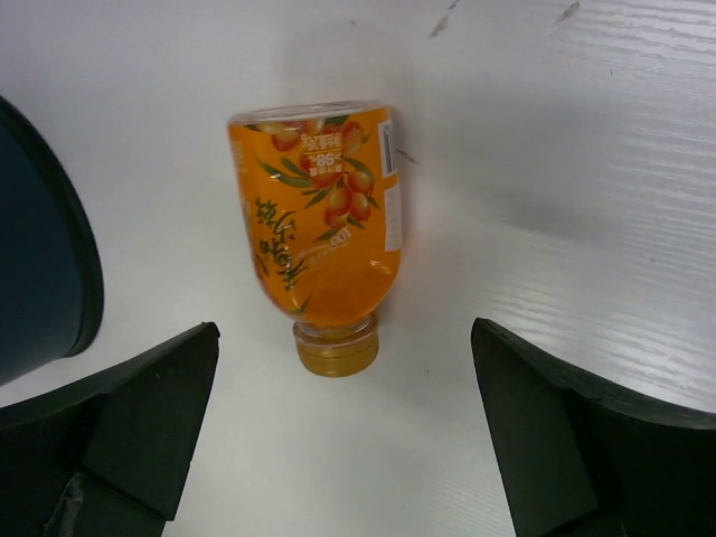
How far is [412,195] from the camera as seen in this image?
0.649 feet

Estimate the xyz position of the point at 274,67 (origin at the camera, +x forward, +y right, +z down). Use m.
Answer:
(0.205, -0.040, -0.095)

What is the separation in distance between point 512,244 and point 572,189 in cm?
3.1

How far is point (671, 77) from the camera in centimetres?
14.4

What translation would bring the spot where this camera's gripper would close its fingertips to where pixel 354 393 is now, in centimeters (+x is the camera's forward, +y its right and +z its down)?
(10.7, 0.2, 5.1)

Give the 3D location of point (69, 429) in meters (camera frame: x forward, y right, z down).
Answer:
(0.074, -0.049, 0.026)

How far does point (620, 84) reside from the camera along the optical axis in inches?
5.92

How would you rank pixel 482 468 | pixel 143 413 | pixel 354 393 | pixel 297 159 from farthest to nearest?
1. pixel 354 393
2. pixel 482 468
3. pixel 297 159
4. pixel 143 413

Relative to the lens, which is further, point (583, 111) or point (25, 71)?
point (25, 71)

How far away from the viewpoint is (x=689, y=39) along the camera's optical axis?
13.9 cm

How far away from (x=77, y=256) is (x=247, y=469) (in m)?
0.198

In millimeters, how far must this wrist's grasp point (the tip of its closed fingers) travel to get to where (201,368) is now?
47

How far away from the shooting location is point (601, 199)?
0.166m

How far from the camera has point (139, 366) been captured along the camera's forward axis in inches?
4.03

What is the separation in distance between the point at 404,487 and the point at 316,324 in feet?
0.461

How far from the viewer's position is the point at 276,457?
1.022 feet

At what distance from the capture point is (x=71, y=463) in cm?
7.4

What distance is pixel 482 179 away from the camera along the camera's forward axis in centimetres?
18.2

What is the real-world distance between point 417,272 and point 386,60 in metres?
0.093

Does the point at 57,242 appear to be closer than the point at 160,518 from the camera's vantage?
No

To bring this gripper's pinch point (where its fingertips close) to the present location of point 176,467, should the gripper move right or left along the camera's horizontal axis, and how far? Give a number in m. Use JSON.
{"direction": "left", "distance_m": 0.043}

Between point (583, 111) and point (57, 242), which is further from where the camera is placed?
point (57, 242)

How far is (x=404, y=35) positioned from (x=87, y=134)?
216 mm

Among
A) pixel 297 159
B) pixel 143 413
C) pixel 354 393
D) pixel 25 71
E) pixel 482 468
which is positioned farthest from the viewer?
pixel 25 71

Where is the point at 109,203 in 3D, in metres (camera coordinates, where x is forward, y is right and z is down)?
(0.293, -0.167, -0.046)

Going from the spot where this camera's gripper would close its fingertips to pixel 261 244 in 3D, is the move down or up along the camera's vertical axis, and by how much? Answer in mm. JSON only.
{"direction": "up", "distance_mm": 30}

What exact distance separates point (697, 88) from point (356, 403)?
21.1 centimetres
